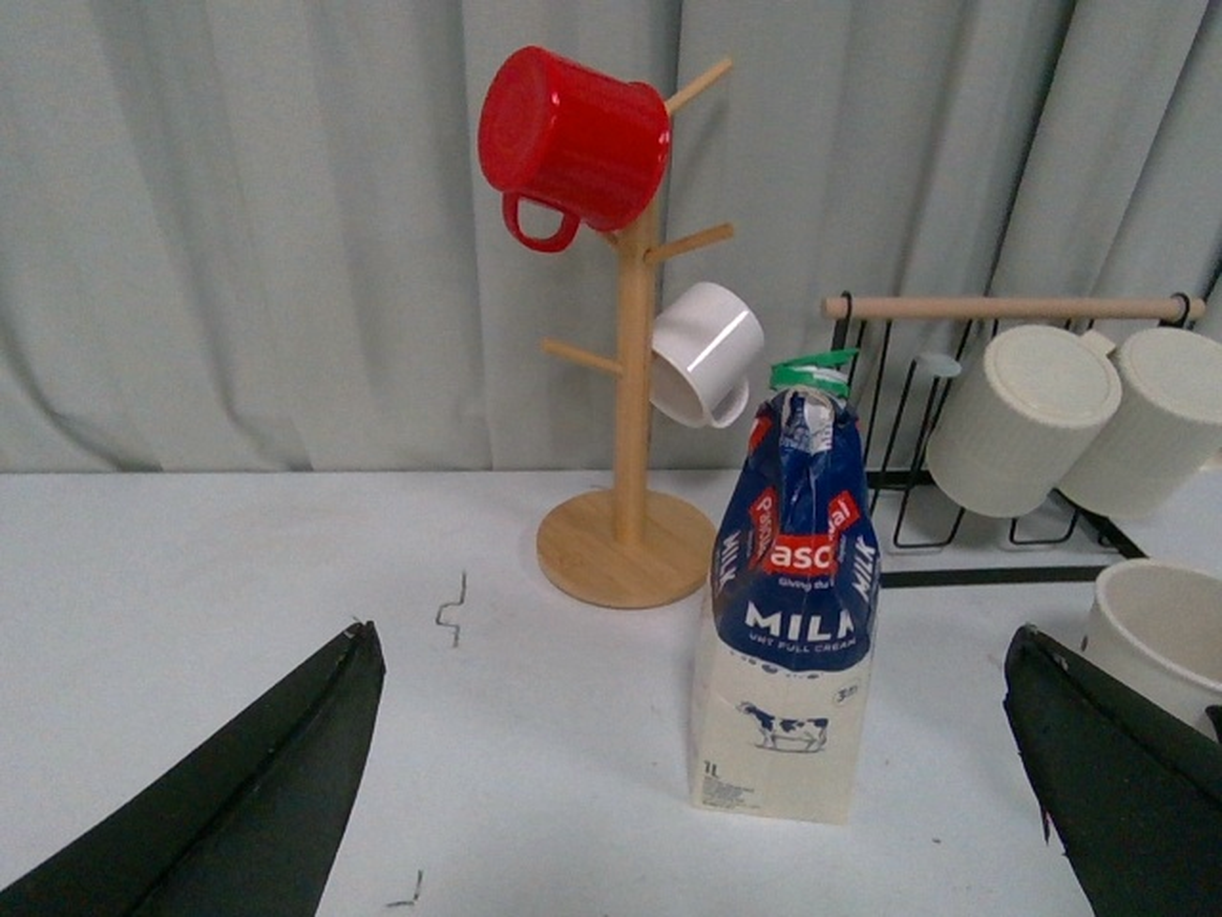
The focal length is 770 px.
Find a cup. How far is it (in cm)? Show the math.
Location: (575, 138)
Opposite edges: (479, 128), (656, 189)
Apparent size = √((656 - 479)² + (189 - 128)²) = 187 px
Actual size ≈ 9.1 cm
Depth = focal length · actual size / apparent size = 770 · 9.1 / 187 = 37.5 cm
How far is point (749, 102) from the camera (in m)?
0.450
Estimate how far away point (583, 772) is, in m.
0.384
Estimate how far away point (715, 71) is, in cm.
41.2
